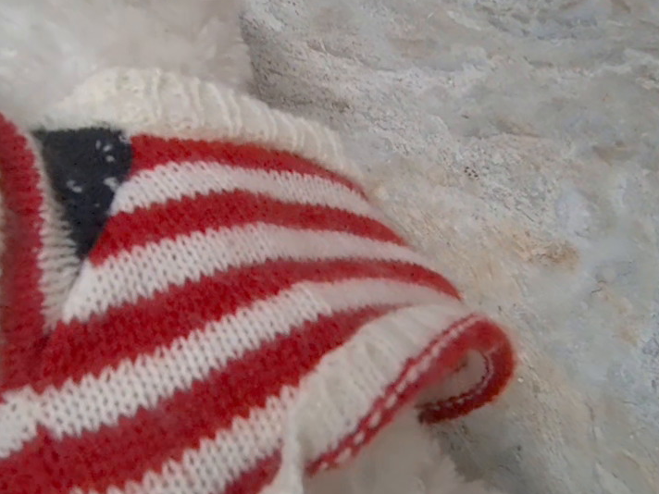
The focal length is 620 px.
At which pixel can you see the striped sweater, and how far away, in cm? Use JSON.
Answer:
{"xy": [161, 332], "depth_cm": 10.8}

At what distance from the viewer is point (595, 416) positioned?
0.23m

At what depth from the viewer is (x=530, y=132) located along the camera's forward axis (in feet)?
0.94

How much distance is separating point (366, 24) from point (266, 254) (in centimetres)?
20.4

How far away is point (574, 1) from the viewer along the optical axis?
338mm

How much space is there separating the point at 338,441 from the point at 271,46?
0.21m

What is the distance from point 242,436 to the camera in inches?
4.15

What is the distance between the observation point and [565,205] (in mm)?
270

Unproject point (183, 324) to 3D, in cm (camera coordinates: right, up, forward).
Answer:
(-2.7, -1.3, 11.0)

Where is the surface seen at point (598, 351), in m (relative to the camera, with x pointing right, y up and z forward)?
(0.093, -0.036, 0.240)

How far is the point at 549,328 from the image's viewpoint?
241 millimetres

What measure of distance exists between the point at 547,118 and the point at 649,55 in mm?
75

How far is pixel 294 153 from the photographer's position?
0.15 m

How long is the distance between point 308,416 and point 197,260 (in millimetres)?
34

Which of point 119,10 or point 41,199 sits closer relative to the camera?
point 41,199

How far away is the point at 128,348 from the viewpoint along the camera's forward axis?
10.5cm

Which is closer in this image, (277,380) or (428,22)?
(277,380)

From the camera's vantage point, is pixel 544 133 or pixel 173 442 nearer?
pixel 173 442
